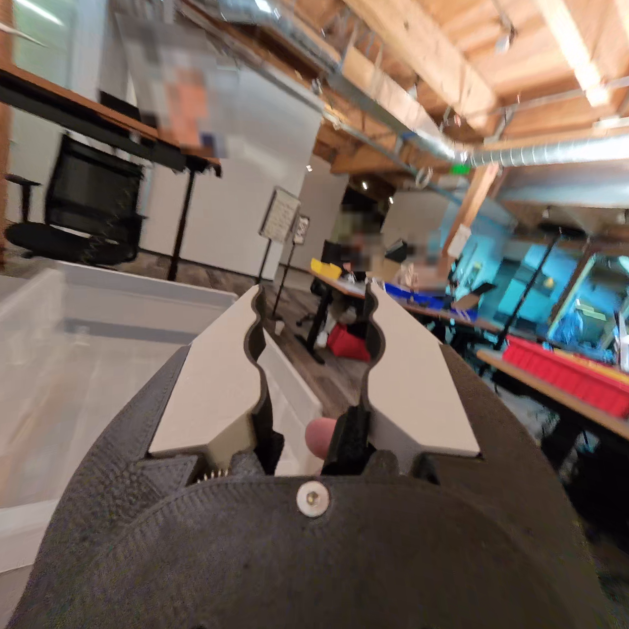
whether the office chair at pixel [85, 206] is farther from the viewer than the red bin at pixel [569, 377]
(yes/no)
yes
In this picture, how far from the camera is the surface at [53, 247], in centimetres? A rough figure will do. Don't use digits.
one hundred forty-five centimetres
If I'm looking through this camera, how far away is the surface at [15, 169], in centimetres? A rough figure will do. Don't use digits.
three hundred nineteen centimetres
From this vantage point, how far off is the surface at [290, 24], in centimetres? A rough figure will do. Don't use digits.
two hundred forty-nine centimetres
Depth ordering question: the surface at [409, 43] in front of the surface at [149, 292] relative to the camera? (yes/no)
no
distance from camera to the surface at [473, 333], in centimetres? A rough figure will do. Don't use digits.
three hundred thirty-six centimetres
